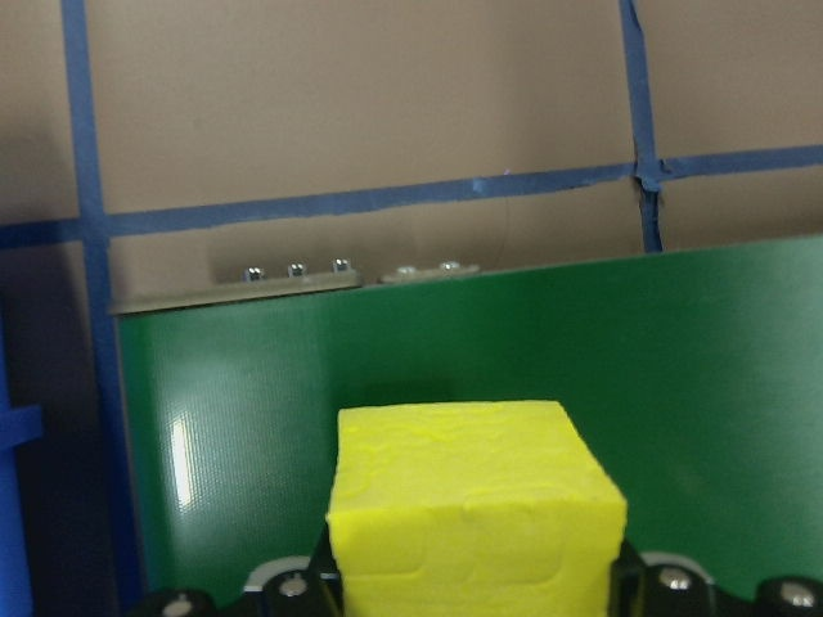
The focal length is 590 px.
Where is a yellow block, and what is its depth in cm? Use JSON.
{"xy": [472, 508], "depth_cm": 11.9}
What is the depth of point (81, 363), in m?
0.249
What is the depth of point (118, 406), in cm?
25.0
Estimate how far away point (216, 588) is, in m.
0.185
